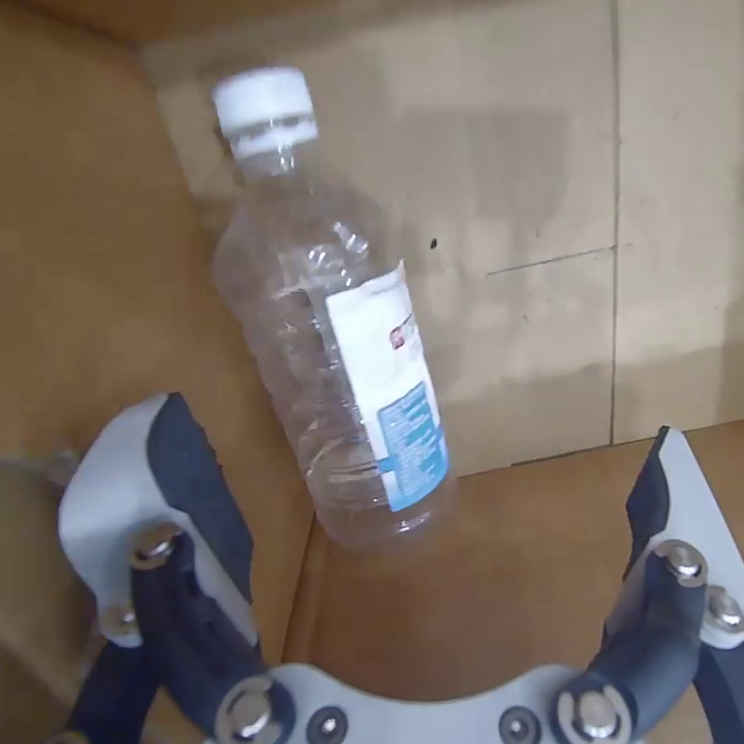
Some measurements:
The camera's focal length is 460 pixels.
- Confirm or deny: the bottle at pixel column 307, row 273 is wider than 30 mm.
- yep
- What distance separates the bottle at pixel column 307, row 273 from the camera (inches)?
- 5.7 in
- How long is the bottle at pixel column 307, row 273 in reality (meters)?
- 0.173 m
